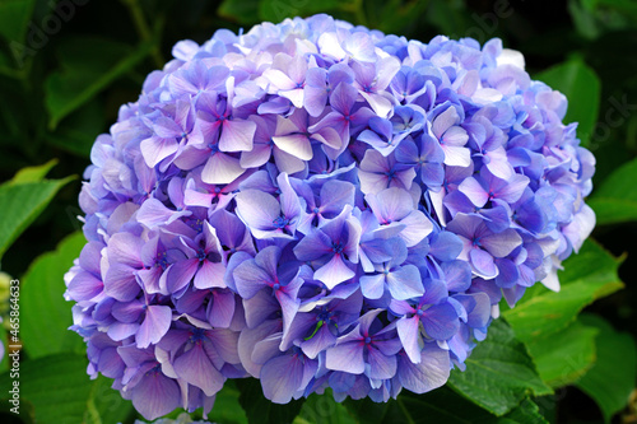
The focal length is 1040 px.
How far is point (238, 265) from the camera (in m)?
0.327
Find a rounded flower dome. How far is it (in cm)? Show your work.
Pixel: (319, 214)
Endpoints: (66, 283), (575, 141)
Size in the image = √((575 - 66)² + (283 - 141)²) = 528 px
Real size ≈ 17.5 cm
Depth = focal length · real size / size in the image = 1040 · 17.5 / 528 = 34.5 cm
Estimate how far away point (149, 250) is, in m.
0.338
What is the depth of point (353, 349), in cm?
33.3
